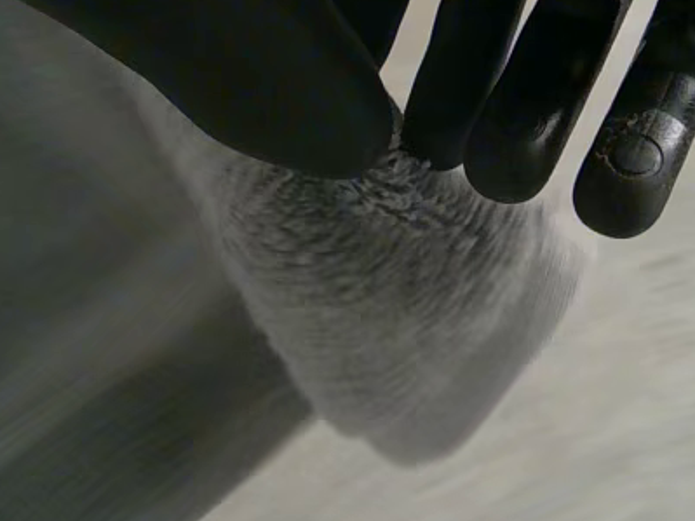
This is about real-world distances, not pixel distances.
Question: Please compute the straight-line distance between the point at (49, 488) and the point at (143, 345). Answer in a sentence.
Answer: It's about 12.2 centimetres.

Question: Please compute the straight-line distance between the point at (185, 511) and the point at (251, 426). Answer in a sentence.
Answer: It's about 8.0 centimetres.

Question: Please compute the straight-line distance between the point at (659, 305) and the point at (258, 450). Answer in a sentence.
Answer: It's about 39.6 centimetres.

